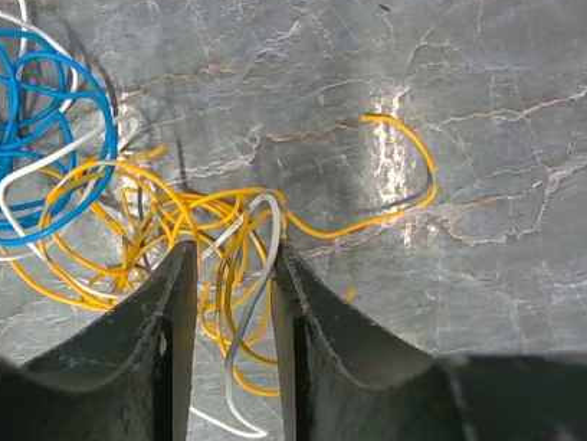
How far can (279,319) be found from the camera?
131 mm

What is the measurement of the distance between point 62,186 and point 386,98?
0.104 metres

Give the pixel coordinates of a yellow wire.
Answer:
[121, 221]

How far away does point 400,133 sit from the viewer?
7.03 inches

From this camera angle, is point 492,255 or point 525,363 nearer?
point 525,363

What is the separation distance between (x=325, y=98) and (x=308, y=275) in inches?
2.97

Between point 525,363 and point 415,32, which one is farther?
point 415,32

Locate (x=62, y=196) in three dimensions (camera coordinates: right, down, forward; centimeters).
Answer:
(-7.3, -0.7, 17.2)

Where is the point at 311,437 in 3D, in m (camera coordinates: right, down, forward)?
(0.002, 0.030, 0.080)

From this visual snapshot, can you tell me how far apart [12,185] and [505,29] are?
0.168 metres

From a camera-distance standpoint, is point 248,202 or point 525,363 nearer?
point 525,363

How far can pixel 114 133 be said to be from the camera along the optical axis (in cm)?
17.8

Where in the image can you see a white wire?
[242, 326]

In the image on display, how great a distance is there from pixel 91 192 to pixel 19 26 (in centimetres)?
6.1

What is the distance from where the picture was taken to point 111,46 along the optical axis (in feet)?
0.573

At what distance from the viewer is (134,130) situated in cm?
17.3

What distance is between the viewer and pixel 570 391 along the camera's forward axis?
1.38 inches

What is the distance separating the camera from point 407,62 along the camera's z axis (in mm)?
173

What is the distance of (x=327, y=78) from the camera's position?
0.175 meters
